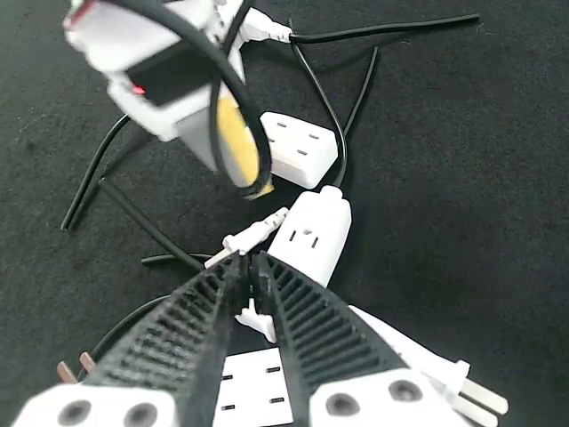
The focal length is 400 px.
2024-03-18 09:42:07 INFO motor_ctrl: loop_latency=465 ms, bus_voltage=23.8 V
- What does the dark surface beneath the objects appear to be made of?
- The surface appears to be made of fabric.
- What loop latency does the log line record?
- 465 ms
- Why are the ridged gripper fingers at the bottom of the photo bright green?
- The ridged gripper fingers are black rather than bright green.
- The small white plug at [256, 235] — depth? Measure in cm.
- 21 cm
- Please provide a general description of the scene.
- The photo shows several white electrical plugs and socket pieces, along with lengths of cable, scattered over a dark surface. A blurred white object with yellow and black parts is at the upper left, close to the camera. The black ridged fingers of a gripper extend into view from the bottom.
